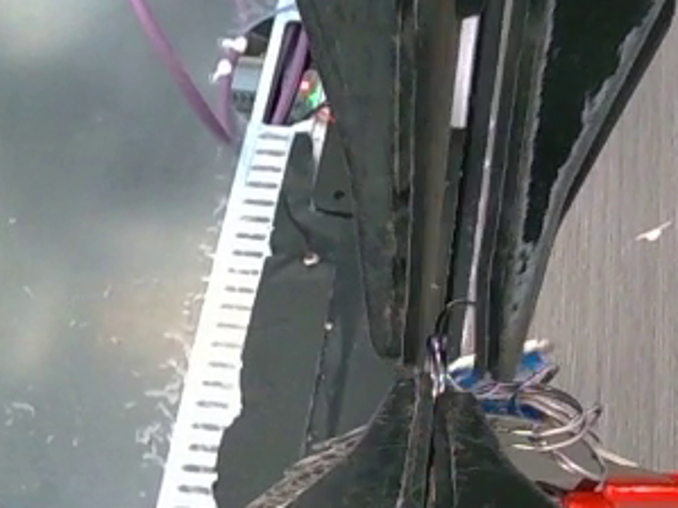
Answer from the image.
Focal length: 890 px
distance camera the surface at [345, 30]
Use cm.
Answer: approx. 12.0 centimeters
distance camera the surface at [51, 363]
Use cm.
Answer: approx. 48.4 centimeters
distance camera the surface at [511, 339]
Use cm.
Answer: approx. 14.6 centimeters
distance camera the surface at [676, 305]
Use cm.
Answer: approx. 46.3 centimeters
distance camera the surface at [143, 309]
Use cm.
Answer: approx. 49.3 centimeters
